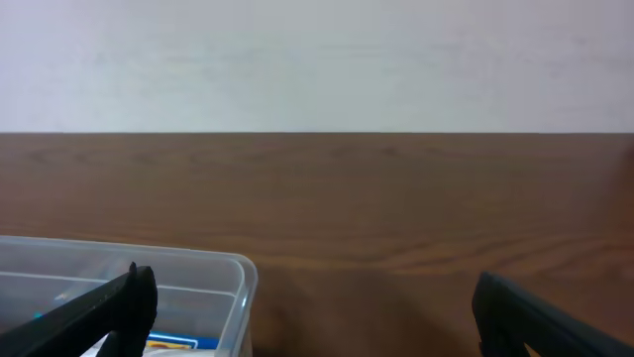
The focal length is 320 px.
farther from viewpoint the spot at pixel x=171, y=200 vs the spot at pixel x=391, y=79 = spot at pixel x=391, y=79
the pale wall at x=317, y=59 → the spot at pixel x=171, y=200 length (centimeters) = 32.8
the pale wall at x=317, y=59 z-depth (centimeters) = 55.2
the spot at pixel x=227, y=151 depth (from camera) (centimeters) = 56.0
